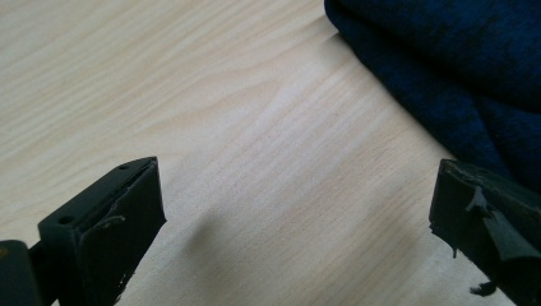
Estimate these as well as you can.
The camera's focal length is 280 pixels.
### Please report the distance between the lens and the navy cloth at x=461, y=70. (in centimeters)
10.9

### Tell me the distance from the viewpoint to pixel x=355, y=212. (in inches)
4.3

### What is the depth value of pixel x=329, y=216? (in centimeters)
10.9

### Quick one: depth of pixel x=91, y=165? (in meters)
0.128

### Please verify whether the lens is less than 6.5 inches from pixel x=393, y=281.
yes

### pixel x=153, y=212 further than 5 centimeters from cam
yes

